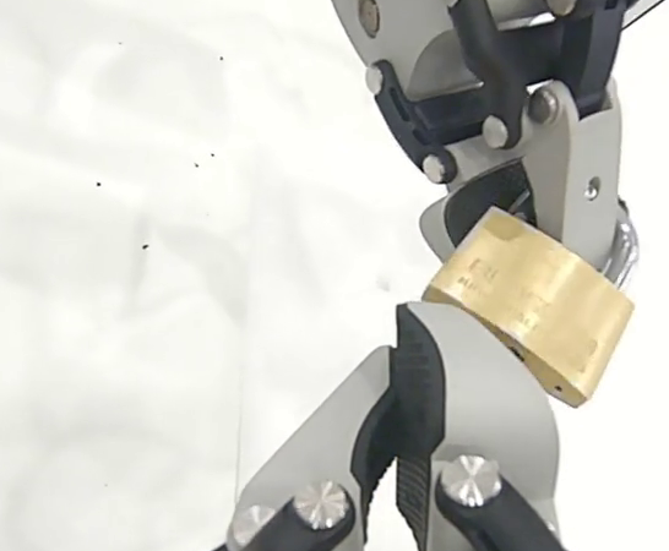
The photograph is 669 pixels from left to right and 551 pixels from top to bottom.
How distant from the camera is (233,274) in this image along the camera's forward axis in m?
0.33

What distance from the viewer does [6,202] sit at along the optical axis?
0.32 meters

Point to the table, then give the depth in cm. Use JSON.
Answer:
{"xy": [68, 213], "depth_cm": 32.5}

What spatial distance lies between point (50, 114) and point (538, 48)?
30.3 centimetres

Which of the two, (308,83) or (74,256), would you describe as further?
(308,83)

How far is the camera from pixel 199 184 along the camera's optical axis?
349 millimetres

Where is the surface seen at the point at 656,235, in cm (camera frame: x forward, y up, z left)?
(40.0, 2.8, -22.6)

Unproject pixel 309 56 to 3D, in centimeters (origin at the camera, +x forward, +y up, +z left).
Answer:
(41.5, 14.7, 1.4)

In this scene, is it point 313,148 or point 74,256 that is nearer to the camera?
point 74,256

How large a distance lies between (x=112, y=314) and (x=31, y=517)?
10.3cm

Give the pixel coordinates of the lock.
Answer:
[536, 299]

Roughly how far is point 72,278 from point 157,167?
0.272 ft

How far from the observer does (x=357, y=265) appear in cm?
34.2

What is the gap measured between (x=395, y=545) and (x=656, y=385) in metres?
0.19

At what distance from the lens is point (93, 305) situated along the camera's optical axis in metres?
0.30

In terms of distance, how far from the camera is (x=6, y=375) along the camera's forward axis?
0.28m

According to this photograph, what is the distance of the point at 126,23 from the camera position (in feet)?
1.31

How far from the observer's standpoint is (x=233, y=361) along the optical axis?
300 millimetres

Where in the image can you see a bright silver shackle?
[626, 250]
